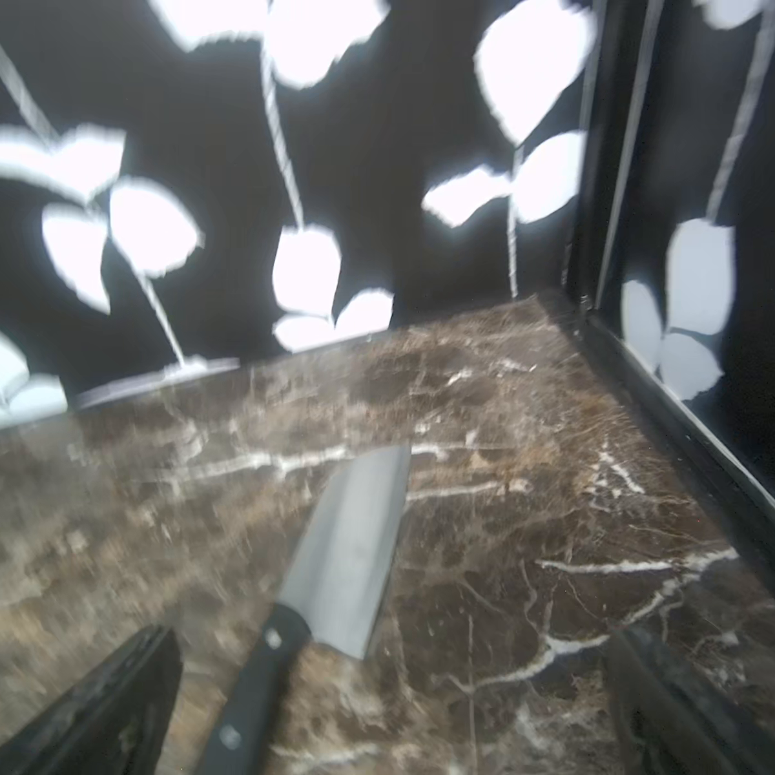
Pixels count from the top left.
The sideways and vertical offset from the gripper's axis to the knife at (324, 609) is 1.4in to the left and 5.1in down.
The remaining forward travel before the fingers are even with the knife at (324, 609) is 4.4in.
